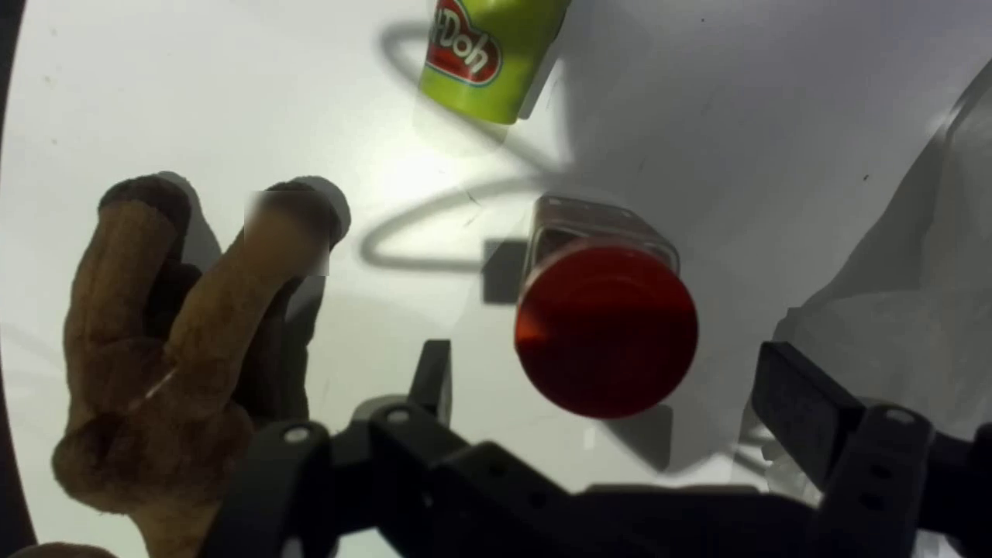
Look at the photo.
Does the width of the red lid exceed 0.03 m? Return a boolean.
True
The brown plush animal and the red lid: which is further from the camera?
The brown plush animal.
